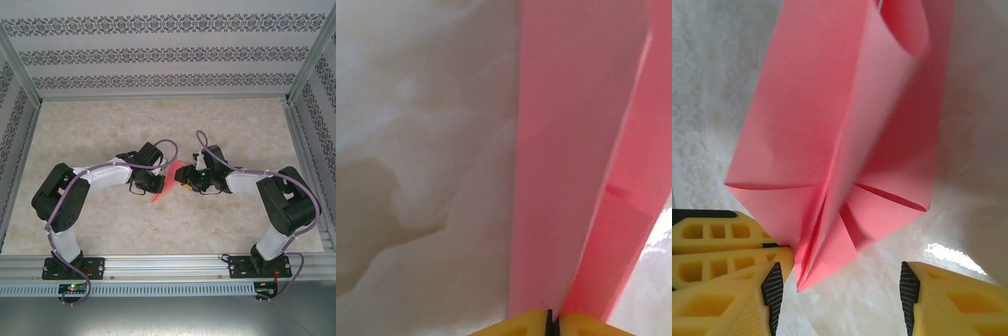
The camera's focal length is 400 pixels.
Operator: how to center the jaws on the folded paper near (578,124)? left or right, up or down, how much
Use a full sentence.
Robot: In the plane perpendicular to the gripper's axis, the tool must move to align with the folded paper near (578,124) by 5 mm right and 45 mm up.
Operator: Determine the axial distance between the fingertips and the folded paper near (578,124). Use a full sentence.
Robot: Along where the gripper points, the separation between its tips and the folded paper near (578,124) is 18 mm.
